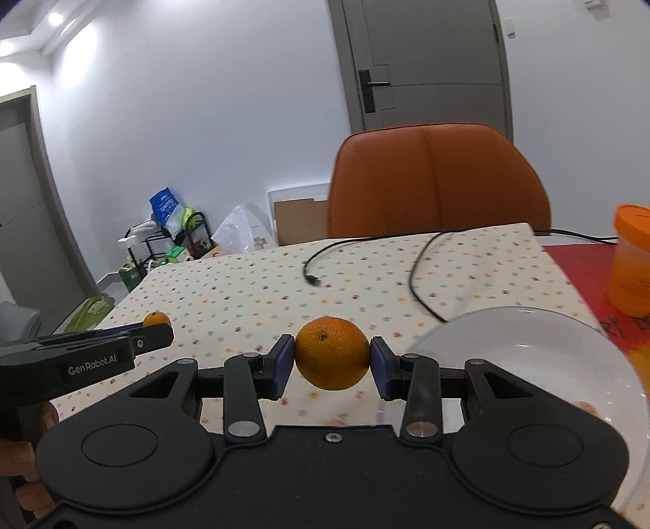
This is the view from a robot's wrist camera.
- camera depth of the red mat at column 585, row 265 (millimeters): 311
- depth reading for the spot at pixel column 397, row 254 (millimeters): 409
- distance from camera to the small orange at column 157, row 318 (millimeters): 178
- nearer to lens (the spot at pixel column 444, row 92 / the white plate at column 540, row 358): white plate at column 540, row 358
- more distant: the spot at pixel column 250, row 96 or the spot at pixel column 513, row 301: spot at pixel column 250, row 96
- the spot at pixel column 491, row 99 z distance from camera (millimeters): 1214
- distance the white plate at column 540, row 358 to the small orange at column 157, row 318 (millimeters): 292
